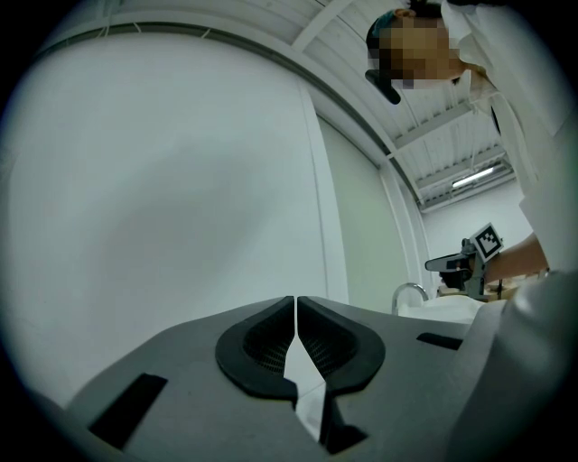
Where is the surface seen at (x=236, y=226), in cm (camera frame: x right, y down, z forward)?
(-10.3, -0.7, 24.8)

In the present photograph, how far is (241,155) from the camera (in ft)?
0.970

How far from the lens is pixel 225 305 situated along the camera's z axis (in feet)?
0.654

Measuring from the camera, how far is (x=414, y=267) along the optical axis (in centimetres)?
130.6

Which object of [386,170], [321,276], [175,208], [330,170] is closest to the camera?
[175,208]

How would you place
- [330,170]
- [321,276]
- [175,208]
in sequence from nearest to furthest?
[175,208] < [321,276] < [330,170]

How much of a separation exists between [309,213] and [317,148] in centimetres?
32.7

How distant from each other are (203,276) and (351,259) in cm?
68.6

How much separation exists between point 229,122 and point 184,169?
0.670ft

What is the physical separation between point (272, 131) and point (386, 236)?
4.383ft

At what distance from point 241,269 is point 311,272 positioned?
167mm

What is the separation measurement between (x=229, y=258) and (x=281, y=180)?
232mm

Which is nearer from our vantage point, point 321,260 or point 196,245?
point 196,245

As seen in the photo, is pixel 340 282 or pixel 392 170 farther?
pixel 392 170

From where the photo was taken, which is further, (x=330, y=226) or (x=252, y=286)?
(x=330, y=226)

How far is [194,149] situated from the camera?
0.759ft

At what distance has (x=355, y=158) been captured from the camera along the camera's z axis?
1.292 meters

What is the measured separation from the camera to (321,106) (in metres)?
1.044

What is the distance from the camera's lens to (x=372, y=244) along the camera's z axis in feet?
3.028

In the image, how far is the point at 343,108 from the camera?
1.174 metres

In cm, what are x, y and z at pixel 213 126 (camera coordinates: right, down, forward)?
(-19.5, -26.4, 26.9)

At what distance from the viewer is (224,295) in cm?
20.4

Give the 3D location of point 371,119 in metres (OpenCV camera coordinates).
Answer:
(0.958, -1.320, 1.207)
